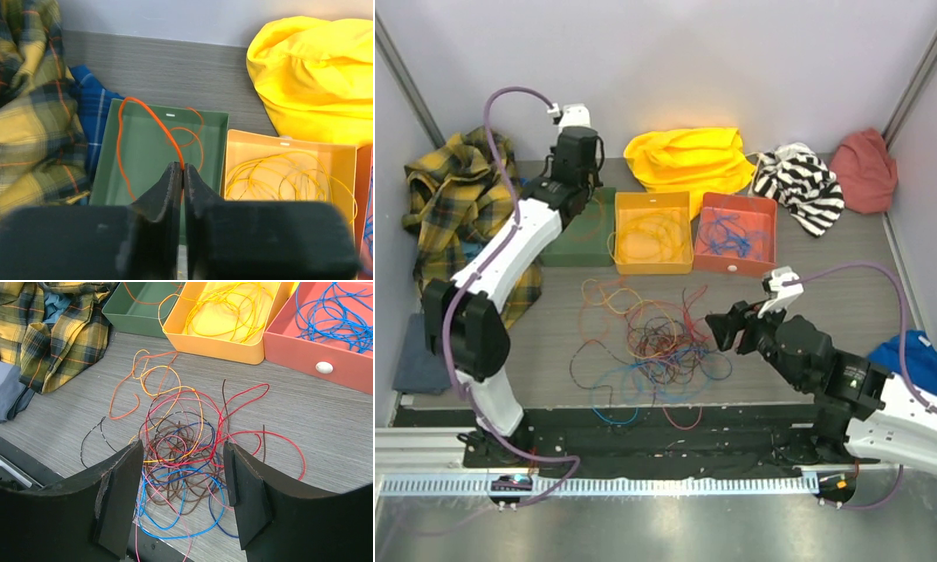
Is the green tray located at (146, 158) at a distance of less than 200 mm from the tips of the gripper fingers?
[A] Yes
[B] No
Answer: B
